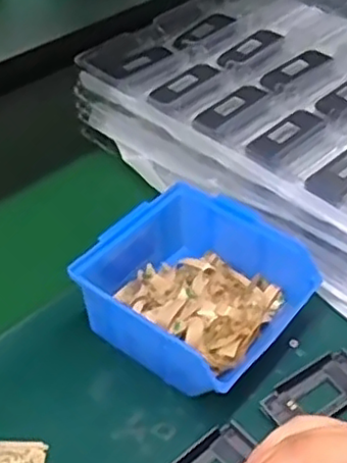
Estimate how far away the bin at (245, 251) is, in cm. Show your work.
Endpoints: (117, 222), (268, 347)
Actual size ≈ 14.1 cm
Size in the image = √((268 − 117)² + (347 − 222)²) = 196 px
Focal length ≈ 670 px
Depth = focal length × actual size / size in the image = 670 × 14.1 / 196 = 48.2 cm
